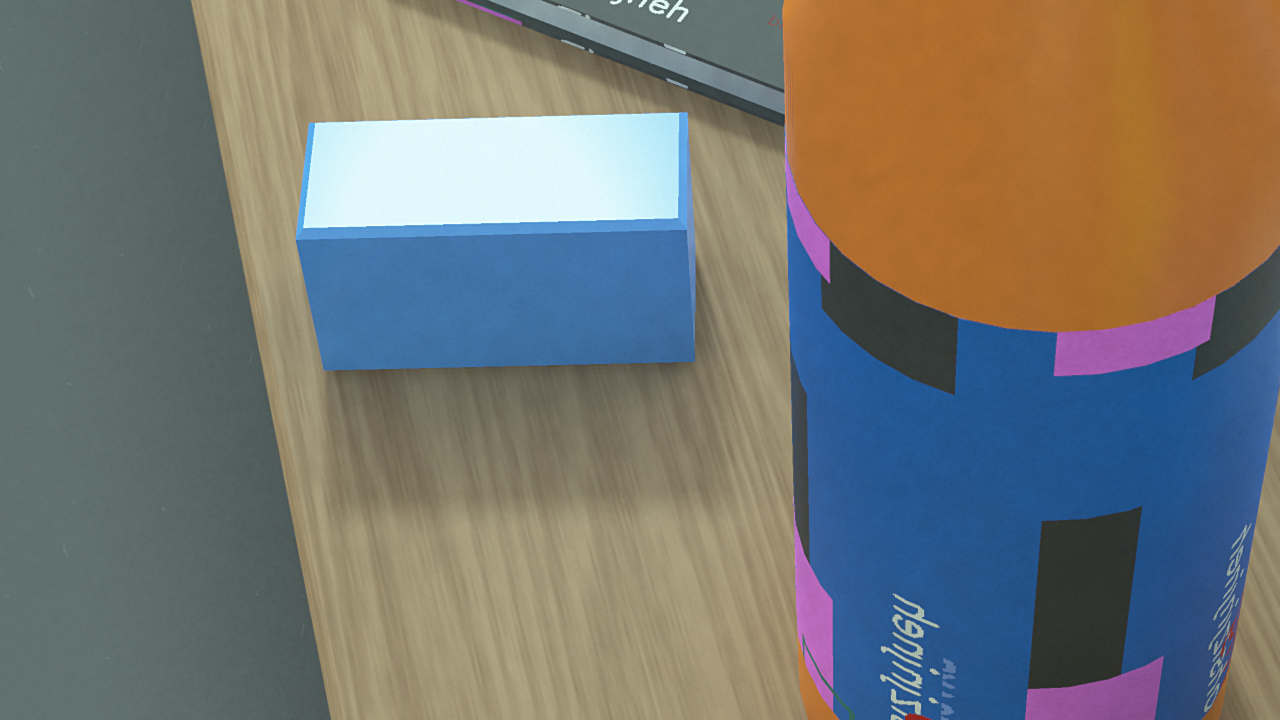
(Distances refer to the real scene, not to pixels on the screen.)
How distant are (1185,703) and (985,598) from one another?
50 millimetres

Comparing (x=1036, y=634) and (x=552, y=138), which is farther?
(x=552, y=138)

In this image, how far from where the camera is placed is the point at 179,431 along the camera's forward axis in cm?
135.1

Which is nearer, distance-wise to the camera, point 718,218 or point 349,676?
point 349,676

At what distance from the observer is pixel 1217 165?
33.7 cm

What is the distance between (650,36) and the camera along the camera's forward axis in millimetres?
544

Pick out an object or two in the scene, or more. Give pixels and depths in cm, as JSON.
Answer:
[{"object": "block", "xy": [499, 241], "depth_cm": 48.3}]

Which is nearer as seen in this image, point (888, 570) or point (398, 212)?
point (888, 570)

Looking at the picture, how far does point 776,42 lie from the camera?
1.774 feet

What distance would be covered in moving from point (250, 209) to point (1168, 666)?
7.82 inches

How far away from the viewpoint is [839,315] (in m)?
0.371

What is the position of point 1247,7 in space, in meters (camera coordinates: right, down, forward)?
(0.068, -0.039, 0.333)

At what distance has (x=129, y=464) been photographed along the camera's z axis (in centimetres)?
134.1

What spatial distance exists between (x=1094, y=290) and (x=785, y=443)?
0.154m

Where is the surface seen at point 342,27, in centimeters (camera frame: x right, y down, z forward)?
(-5.6, -6.3, 56.3)

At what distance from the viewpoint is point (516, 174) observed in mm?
488

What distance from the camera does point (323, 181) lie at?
48.9 cm

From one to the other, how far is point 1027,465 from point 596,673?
0.383ft
